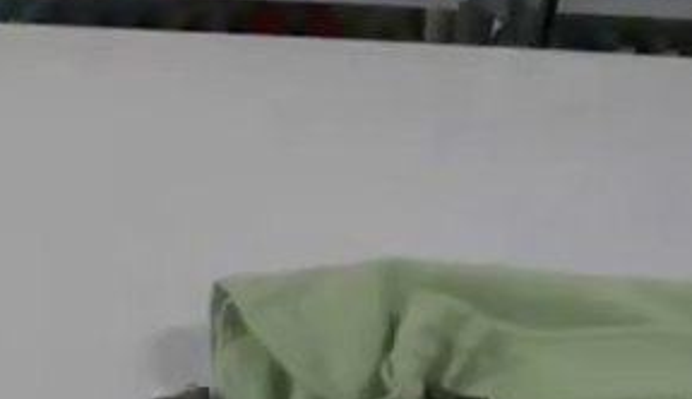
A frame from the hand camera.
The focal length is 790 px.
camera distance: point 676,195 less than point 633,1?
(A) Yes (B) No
(A) Yes

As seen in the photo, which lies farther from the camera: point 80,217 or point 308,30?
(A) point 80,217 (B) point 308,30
(B) point 308,30

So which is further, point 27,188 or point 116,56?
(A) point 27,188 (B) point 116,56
(B) point 116,56

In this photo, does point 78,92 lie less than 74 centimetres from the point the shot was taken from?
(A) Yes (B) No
(A) Yes

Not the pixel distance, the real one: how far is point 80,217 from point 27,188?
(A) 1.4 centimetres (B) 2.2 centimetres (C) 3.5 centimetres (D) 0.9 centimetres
(C) 3.5 centimetres

